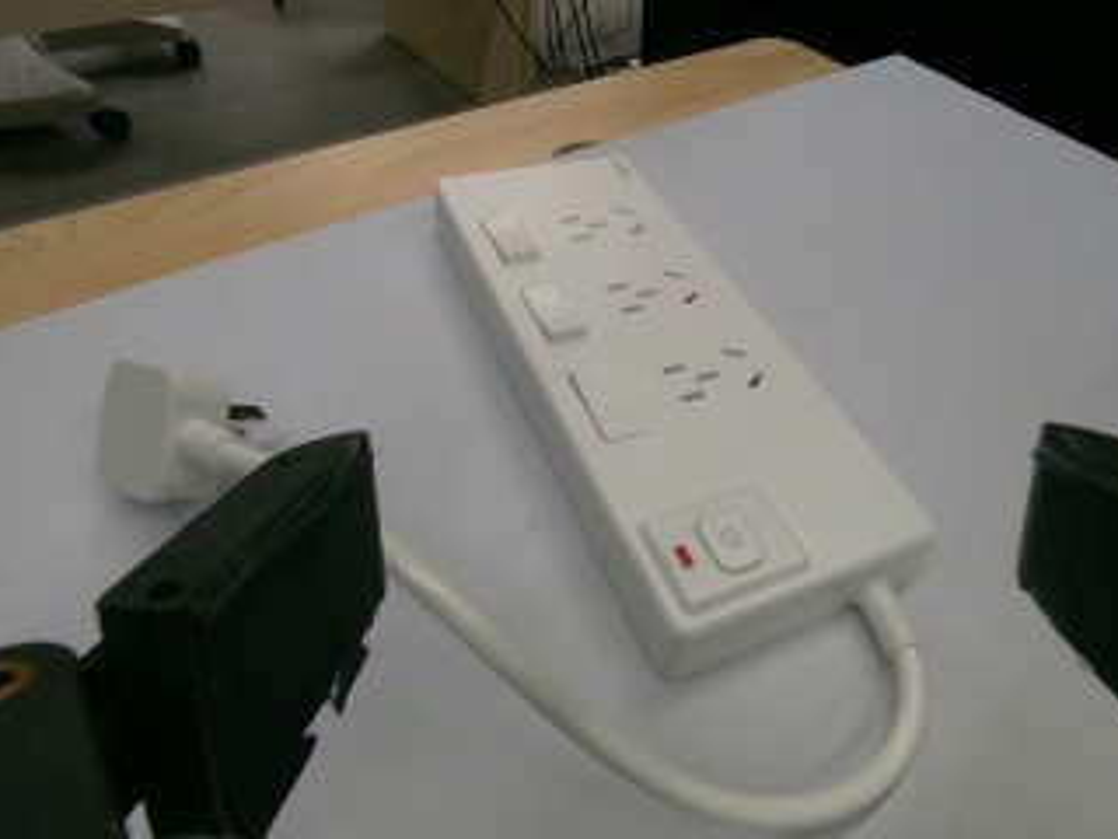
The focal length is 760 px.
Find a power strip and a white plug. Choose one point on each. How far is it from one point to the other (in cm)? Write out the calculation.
Power strip: pixel (742, 508), depth ≈ 20.8 cm
White plug: pixel (172, 449), depth ≈ 19.5 cm
Difference in the image plane ≈ 15.0 cm
Depth difference = 20.8 - 19.5 = 1.3 cm
Straight-line distance = √(difference in the image plane² + depth difference²) = √(15.0² + 1.3²) = 15.1 cm
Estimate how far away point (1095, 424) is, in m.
0.285
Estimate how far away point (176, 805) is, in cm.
6.2
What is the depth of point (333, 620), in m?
0.080
